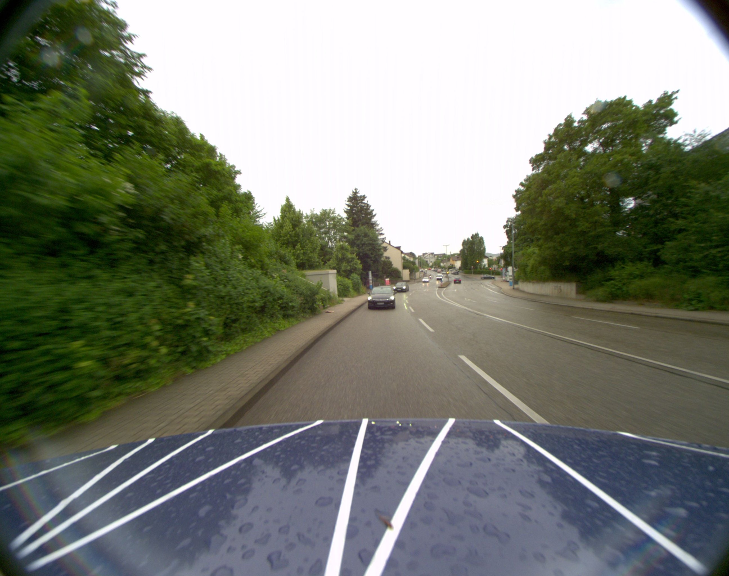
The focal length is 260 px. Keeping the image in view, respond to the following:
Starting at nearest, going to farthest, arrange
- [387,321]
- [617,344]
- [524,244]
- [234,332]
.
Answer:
[234,332] → [617,344] → [387,321] → [524,244]

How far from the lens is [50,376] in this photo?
2693mm

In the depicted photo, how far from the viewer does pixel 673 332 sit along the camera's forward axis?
8.12 metres

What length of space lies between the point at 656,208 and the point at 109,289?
2225 cm

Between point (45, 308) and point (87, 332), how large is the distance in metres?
0.43

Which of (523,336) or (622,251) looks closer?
(523,336)

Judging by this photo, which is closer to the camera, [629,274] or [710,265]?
[710,265]

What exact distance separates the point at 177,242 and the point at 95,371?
2497 mm

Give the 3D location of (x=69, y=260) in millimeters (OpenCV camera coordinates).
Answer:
(-3825, -395, 3307)

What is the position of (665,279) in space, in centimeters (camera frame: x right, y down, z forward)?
(1467, -57, 1256)

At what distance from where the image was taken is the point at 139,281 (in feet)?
14.5

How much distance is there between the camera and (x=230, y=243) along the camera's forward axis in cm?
778

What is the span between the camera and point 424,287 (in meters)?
49.8

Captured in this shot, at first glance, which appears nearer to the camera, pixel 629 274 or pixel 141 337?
pixel 141 337

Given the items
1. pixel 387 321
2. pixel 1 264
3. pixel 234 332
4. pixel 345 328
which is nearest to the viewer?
pixel 1 264

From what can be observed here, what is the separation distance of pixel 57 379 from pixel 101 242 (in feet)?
6.39

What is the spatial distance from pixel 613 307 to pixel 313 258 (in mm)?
23477

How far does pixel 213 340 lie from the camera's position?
5160mm

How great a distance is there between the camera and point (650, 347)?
6401 mm

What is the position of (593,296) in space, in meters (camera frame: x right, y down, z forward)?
(14.55, 0.36, 16.38)

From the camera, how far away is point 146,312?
3.90 m

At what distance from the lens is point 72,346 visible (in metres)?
2.87

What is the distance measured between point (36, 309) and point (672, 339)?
42.4 ft
